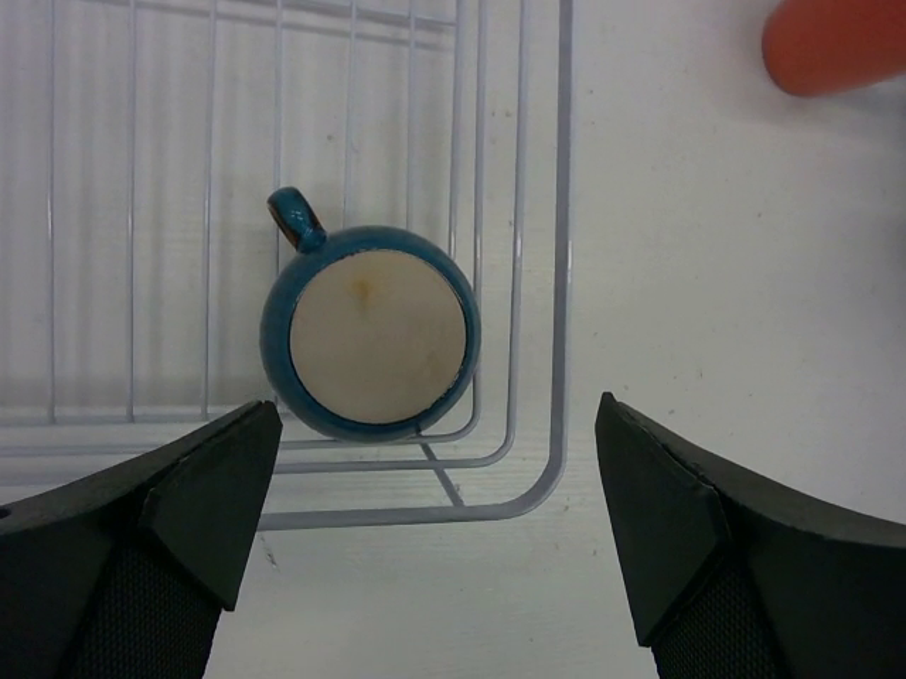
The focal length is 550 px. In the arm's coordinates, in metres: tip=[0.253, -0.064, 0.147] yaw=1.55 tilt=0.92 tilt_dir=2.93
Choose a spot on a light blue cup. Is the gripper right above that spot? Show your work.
Light blue cup: pixel (370, 381)
Where the gripper would land: (402, 419)
Gap right in the picture ~ -0.011 m
Gap up in the picture ~ 0.013 m
Picture right, in the arm's axes = (cos(yaw), sin(yaw)) = (cos(1.55), sin(1.55)) = (0.021, 1.000)
Picture up, in the arm's axes = (-sin(yaw), cos(yaw)) = (-1.000, 0.021)
Move = gap right * picture right + gap up * picture up = -0.011 * (0.021, 1.000) + 0.013 * (-1.000, 0.021) = (-0.013, -0.011) m
Target = tip + move = (0.253, -0.064) + (-0.013, -0.011) = (0.240, -0.075) m
Length of the move = sqrt((-0.013)**2 + (-0.011)**2) = 0.017 m
Lined up (within 0.02 m)? 0.017 < 0.02, so yes
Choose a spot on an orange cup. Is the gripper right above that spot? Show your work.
Orange cup: pixel (823, 45)
Where the gripper would land: (402, 419)
Gap right in the picture ~ 0.231 m
Gap up in the picture ~ 0.193 m
Picture right, in the arm's axes = (cos(yaw), sin(yaw)) = (cos(1.55), sin(1.55)) = (0.021, 1.000)
Picture up, in the arm's axes = (-sin(yaw), cos(yaw)) = (-1.000, 0.021)
Move = gap right * picture right + gap up * picture up = 0.231 * (0.021, 1.000) + 0.193 * (-1.000, 0.021) = (-0.188, 0.235) m
Target = tip + move = (0.253, -0.064) + (-0.188, 0.235) = (0.065, 0.171) m
Length of the move = sqrt((-0.188)**2 + 0.235**2) = 0.301 m
Lined up (within 0.02 m)? 0.301 >= 0.02, so no
